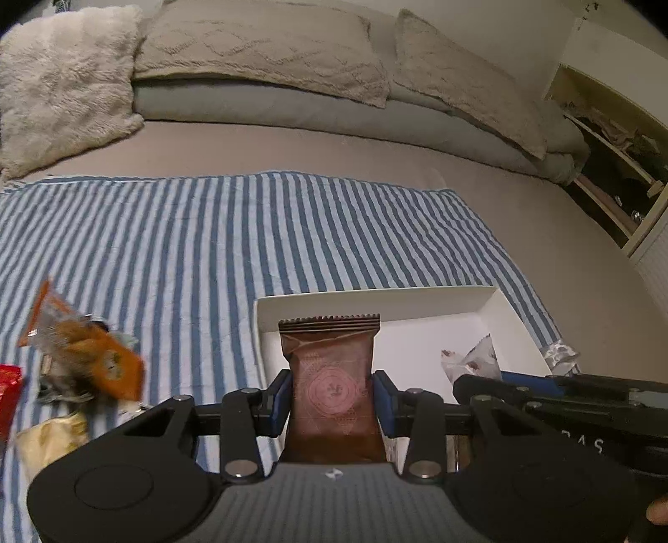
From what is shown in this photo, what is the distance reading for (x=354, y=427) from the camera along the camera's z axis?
11.9 cm

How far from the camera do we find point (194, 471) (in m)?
0.056

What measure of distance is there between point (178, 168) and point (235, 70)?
333 mm

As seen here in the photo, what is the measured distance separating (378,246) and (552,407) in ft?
1.193

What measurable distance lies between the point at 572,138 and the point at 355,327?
152.3 centimetres

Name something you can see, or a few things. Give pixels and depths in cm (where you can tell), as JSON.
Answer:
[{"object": "brown snack packet", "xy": [332, 376], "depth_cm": 13.5}, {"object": "orange bag", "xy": [90, 361], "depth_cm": 18.4}, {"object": "red packet", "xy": [8, 386]}]

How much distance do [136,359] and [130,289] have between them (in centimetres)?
9.9

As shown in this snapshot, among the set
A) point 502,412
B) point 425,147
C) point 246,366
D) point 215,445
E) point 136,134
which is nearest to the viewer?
point 502,412

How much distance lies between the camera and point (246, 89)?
2.002ft

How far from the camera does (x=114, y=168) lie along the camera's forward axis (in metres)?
0.430

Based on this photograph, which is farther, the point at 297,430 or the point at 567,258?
the point at 567,258

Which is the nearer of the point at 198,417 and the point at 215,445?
the point at 198,417

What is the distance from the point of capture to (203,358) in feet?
0.899

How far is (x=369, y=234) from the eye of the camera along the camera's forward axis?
0.456 m

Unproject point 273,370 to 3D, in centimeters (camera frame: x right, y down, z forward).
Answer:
(-5.4, 5.9, 28.0)

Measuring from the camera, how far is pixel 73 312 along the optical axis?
17.7 centimetres

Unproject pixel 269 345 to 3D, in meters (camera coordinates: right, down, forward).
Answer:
(-0.061, 0.038, 0.294)

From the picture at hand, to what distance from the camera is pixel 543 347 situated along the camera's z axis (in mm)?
371
